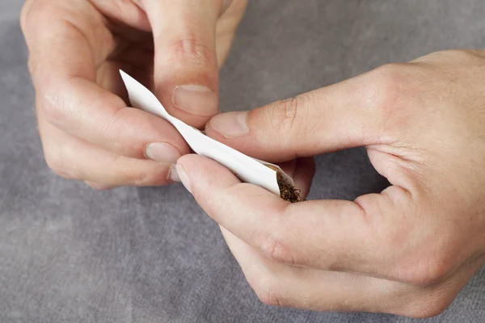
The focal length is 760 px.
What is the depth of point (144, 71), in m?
0.347
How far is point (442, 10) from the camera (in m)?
0.343
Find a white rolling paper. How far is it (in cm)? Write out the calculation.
Location: (207, 143)
Opposite edges: (120, 72), (278, 188)
Apparent span = sqrt((278 - 120)^2 + (188 - 72)^2) = 196 px
Real span ≈ 6.6 cm
Depth = focal length * real span / apparent span = 760 * 6.6 / 196 = 25.6 cm
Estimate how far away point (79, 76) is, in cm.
28.4
